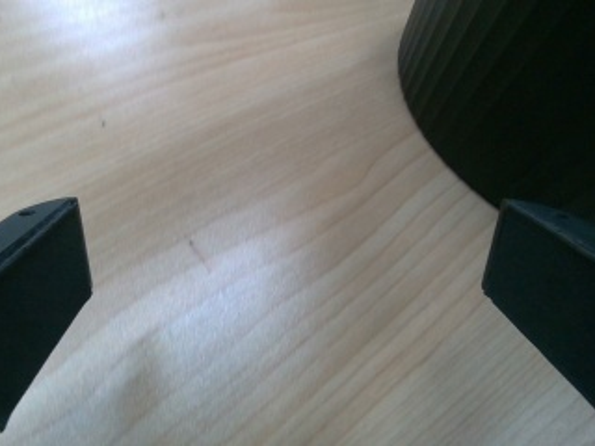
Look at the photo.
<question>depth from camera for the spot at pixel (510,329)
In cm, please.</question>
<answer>15.7 centimeters</answer>
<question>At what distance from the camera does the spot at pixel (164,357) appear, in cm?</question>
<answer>13.1 centimeters</answer>
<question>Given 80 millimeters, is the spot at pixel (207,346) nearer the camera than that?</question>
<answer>nope</answer>
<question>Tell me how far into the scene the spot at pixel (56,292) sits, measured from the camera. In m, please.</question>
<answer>0.071 meters</answer>
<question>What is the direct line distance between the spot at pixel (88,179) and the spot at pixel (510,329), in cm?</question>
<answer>17.4 centimeters</answer>
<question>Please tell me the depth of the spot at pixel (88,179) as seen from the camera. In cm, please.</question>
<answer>15.7 centimeters</answer>
